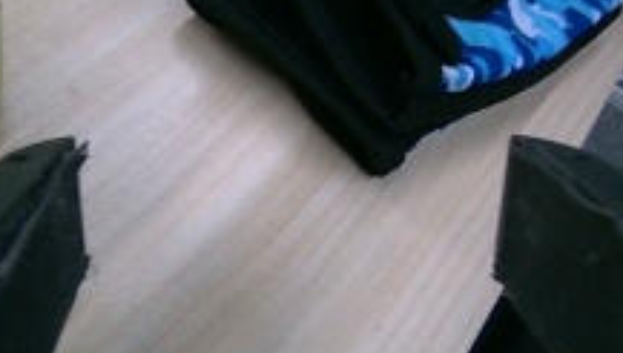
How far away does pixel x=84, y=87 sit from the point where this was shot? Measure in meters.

Depth: 0.142 m.

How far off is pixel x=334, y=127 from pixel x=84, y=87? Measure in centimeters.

~6.3 cm

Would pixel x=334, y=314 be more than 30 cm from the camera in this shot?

nope

